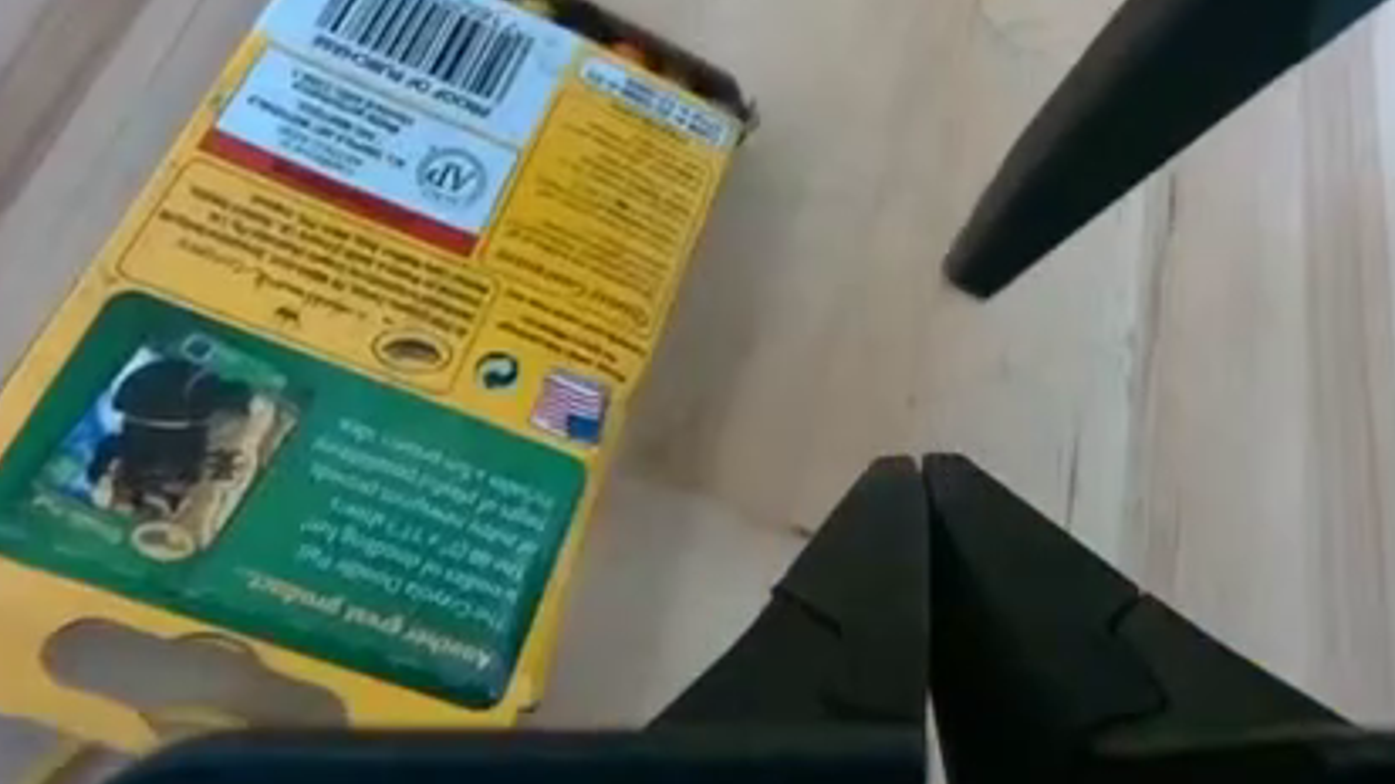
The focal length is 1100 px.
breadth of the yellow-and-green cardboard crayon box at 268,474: 70 millimetres
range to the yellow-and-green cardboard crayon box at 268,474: 131 millimetres
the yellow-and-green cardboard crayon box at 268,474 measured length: 118 millimetres
